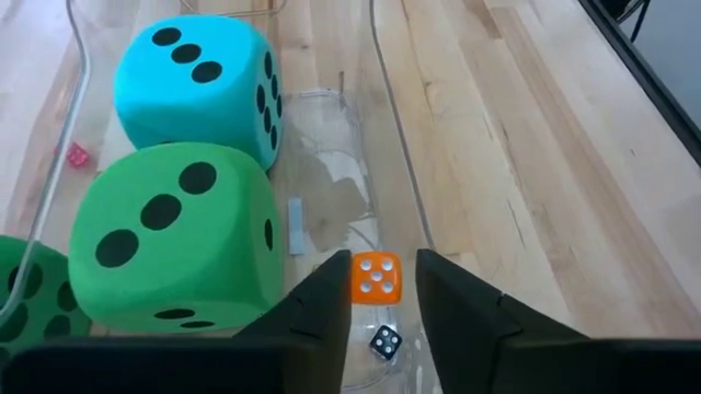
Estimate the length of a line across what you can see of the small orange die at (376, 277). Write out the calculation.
Actual size ≈ 1.5 cm
Endpoints: (376, 252), (376, 304)
Size in the image = 304 - 252 = 52 px
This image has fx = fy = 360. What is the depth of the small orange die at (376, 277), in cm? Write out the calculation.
Distance from the camera = focal length * actual size / size in the image = 360 * 1.5 / 52 = 10.4 cm
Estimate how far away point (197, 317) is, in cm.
16.9
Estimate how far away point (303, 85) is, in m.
0.305
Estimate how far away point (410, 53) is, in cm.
32.5
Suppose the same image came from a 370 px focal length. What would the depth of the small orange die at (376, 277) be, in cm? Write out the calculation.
Distance from the camera = focal length * actual size / size in the image = 370 * 1.5 / 52 = 10.7 cm
